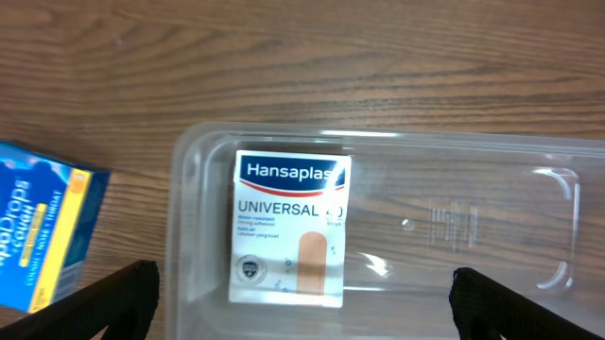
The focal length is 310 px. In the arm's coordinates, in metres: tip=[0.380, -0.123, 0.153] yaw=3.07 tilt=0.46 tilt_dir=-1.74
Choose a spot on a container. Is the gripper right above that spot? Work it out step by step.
Container: at (467, 199)
Going straight down, the gripper lands at: (293, 220)
Offset right in the picture ≈ 0.149 m
Offset up in the picture ≈ 0.013 m
Picture right, in the arm's axes = (cos(yaw), sin(yaw)) = (cos(3.07), sin(3.07)) = (-0.997, 0.072)
Picture up, in the arm's axes = (-sin(yaw), cos(yaw)) = (-0.072, -0.997)
Move = offset right * picture right + offset up * picture up = 0.149 * (-0.997, 0.072) + 0.013 * (-0.072, -0.997) = (-0.149, -0.002) m
Target = tip + move = (0.380, -0.123) + (-0.149, -0.002) = (0.231, -0.125) m
Length of the move = sqrt((-0.149)^2 + (-0.002)^2) = 0.149 m
Lined up (within 0.02 m)? 0.149 >= 0.02, so no
